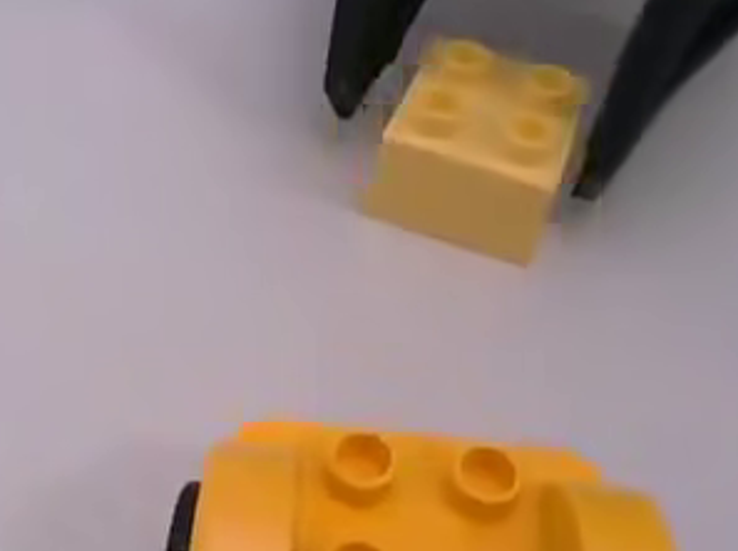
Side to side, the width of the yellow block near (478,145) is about 1.3 inches.
